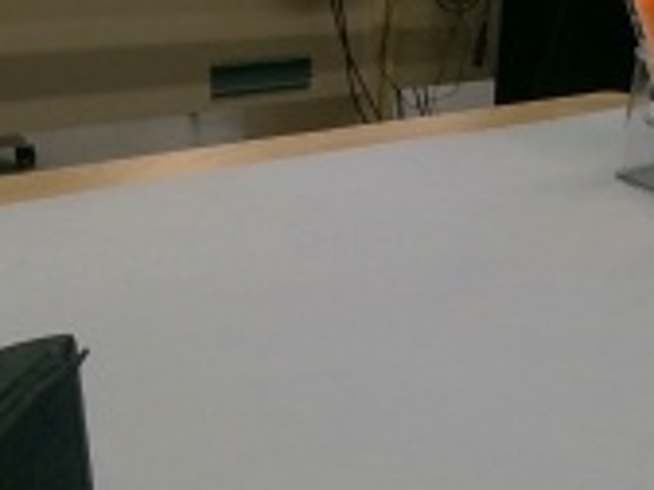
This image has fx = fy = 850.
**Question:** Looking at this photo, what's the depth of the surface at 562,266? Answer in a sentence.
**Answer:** The distance from the camera to the surface at 562,266 is 378 mm.

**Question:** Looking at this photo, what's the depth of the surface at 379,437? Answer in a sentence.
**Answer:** The distance from the camera to the surface at 379,437 is 258 mm.

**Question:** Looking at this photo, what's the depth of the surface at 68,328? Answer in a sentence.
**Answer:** The distance from the camera to the surface at 68,328 is 314 mm.

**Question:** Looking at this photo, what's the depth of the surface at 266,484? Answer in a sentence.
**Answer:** The distance from the camera to the surface at 266,484 is 237 mm.

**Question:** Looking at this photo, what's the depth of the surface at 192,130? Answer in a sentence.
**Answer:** The distance from the camera to the surface at 192,130 is 1614 mm.

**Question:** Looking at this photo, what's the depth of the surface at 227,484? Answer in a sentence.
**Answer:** The distance from the camera to the surface at 227,484 is 237 mm.

